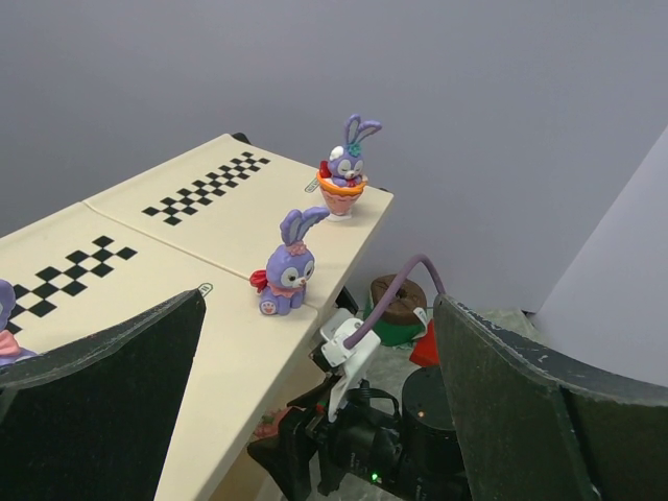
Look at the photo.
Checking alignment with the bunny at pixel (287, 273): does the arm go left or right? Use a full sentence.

Horizontally, the bunny at pixel (287, 273) is offset from the gripper to the left.

